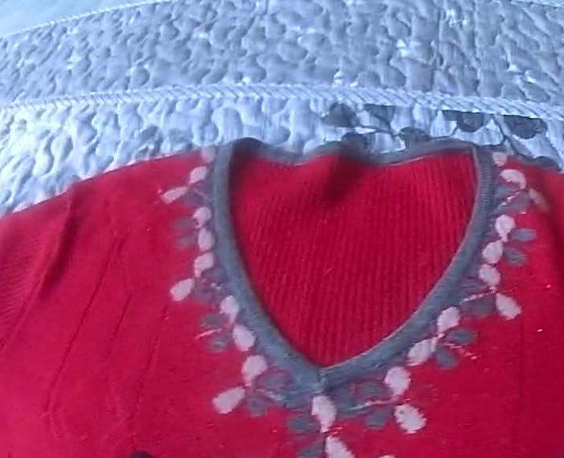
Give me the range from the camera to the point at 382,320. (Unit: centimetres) 22.2
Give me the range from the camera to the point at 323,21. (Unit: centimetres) 38.9
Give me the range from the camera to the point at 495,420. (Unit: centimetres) 17.8
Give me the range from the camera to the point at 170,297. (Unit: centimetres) 25.3
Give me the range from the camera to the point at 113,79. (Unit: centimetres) 39.8
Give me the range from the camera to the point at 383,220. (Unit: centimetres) 26.0
